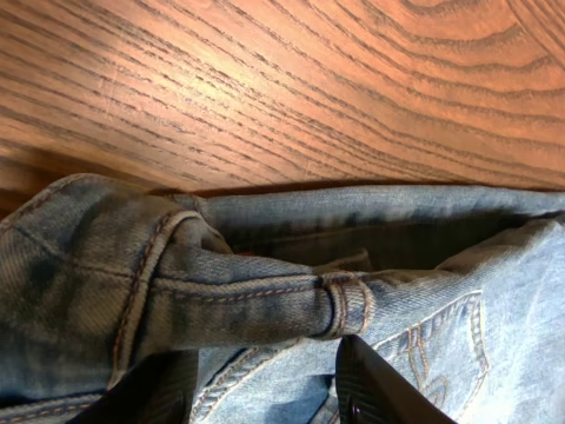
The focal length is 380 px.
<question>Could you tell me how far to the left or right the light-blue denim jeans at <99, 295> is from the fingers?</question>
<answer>4.4 centimetres left</answer>
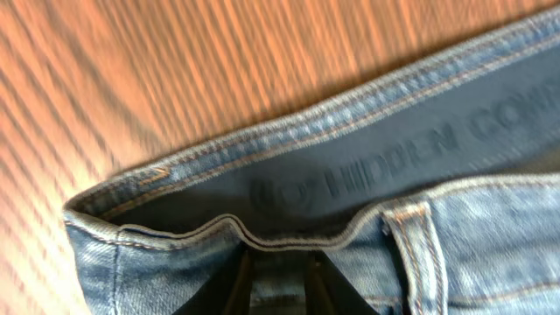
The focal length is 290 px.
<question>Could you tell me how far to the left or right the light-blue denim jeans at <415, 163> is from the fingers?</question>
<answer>4.7 centimetres right</answer>
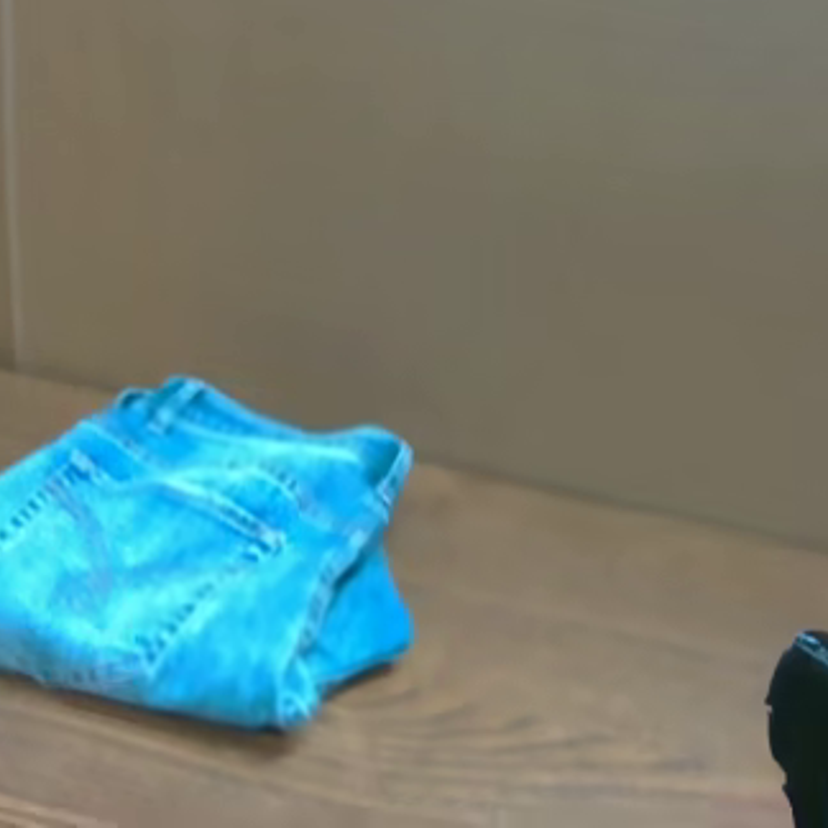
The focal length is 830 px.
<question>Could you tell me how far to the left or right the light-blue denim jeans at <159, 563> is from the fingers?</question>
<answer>11.7 centimetres left</answer>
